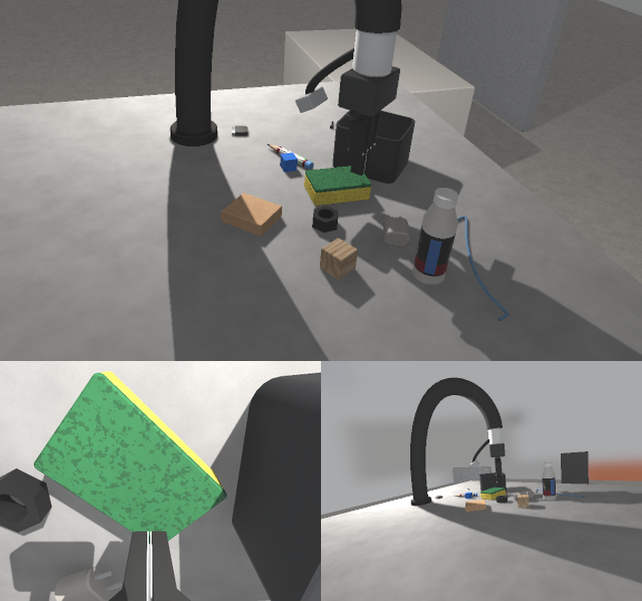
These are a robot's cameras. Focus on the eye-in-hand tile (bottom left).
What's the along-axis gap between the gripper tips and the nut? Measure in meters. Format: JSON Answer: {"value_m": 0.043}
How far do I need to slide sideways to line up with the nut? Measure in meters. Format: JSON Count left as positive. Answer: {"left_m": 0.108}
